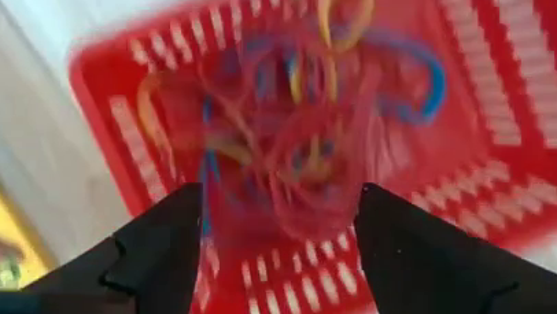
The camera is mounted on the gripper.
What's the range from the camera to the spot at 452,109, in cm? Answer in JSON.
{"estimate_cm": 19.9}
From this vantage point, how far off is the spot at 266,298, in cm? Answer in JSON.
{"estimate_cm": 16.7}
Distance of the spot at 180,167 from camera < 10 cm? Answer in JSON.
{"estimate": false}
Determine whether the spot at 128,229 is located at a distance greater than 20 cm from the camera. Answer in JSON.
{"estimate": false}
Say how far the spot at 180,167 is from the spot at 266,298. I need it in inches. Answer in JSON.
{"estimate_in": 2.3}
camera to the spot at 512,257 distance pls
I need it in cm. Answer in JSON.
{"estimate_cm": 7.3}
